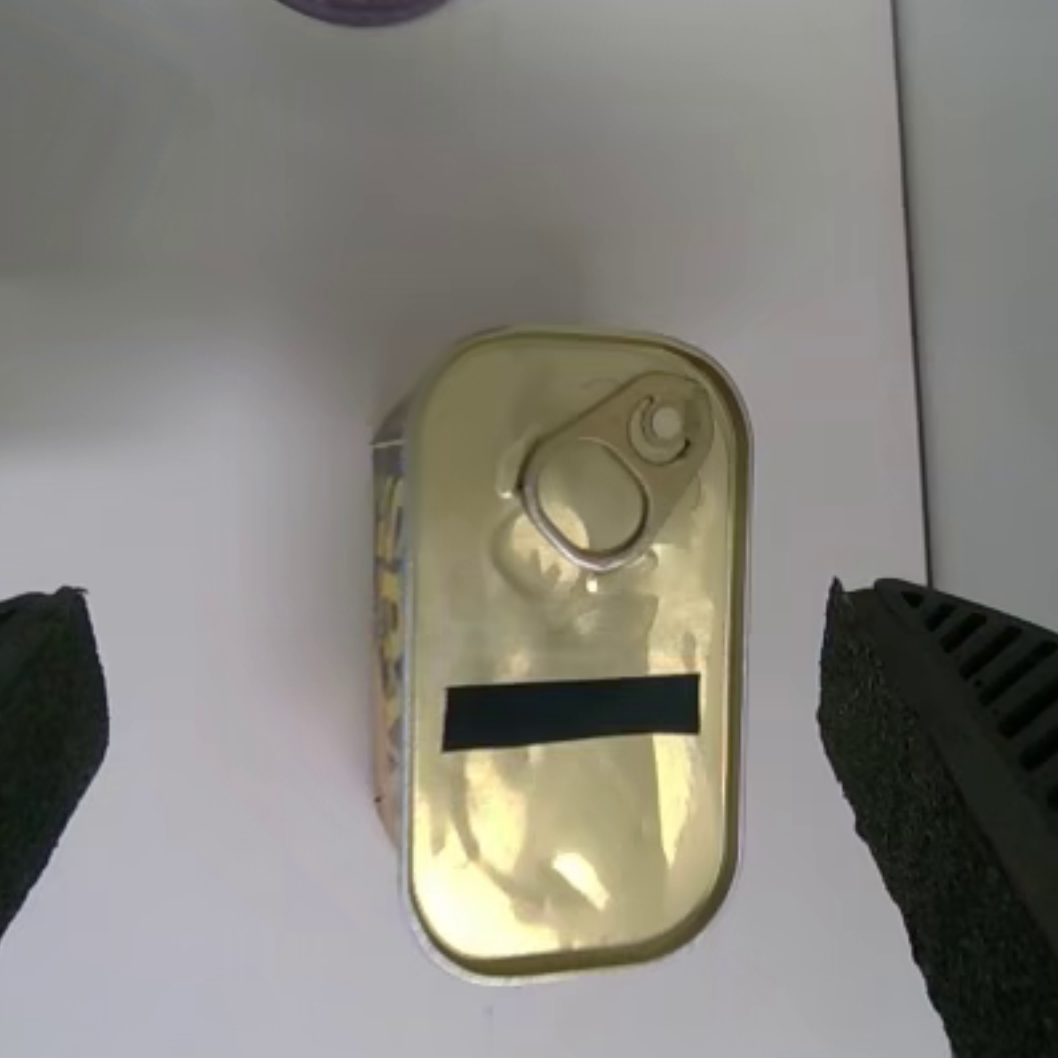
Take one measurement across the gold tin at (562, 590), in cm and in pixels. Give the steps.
Real size ≈ 9.2 cm
Edge pixels: (562, 331), (562, 971)
Size in pixels = 971 - 331 = 640 px
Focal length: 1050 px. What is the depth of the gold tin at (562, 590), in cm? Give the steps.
Depth = focal length × real size / size in pixels = 1050 × 9.2 / 640 = 15.1 cm
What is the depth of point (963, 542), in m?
0.228
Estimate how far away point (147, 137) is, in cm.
18.4
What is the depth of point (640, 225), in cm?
21.0
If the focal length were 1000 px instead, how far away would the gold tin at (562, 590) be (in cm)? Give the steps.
Depth = focal length × real size / size in pixels = 1000 × 9.2 / 640 = 14.4 cm
